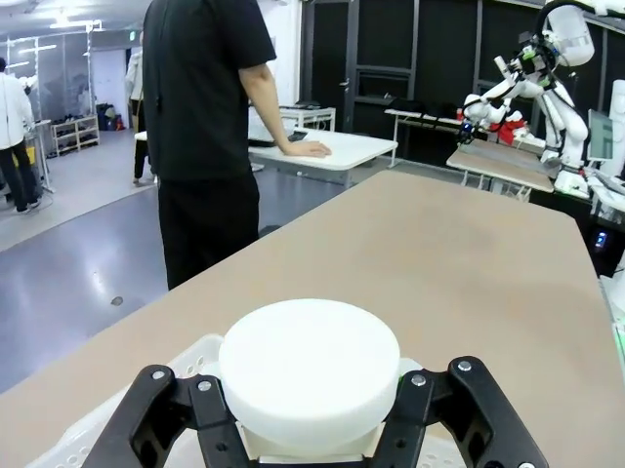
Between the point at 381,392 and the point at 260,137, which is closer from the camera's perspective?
the point at 381,392

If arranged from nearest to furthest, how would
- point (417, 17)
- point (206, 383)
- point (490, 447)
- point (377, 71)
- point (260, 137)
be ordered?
1. point (490, 447)
2. point (206, 383)
3. point (260, 137)
4. point (417, 17)
5. point (377, 71)

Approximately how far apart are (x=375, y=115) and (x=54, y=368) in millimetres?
4897

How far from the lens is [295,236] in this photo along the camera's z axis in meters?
0.608

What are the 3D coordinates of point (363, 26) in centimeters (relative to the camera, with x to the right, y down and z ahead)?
(74.6, -303.6, 432.2)

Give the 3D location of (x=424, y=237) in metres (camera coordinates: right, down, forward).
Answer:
(0.209, -0.007, 0.629)

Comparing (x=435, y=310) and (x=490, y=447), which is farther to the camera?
(x=435, y=310)

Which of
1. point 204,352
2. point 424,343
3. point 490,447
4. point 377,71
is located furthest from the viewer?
point 377,71

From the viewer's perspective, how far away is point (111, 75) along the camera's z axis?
5442 millimetres

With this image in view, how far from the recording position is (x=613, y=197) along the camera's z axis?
1.420 metres

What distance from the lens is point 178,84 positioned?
2.904 feet

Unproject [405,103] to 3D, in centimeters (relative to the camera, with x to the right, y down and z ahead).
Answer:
(114.7, -166.6, 395.7)

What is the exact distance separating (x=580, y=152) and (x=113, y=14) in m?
6.592

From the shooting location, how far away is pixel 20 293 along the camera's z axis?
1.708m

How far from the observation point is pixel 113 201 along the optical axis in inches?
123.19

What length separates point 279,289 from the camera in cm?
46.0

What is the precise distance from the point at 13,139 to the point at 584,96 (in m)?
6.404

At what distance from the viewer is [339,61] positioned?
4.760 m

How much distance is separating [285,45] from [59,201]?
3979 millimetres

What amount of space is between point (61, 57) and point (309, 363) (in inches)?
265.89

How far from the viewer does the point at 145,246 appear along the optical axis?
2415 millimetres

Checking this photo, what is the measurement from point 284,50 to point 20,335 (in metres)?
5.187
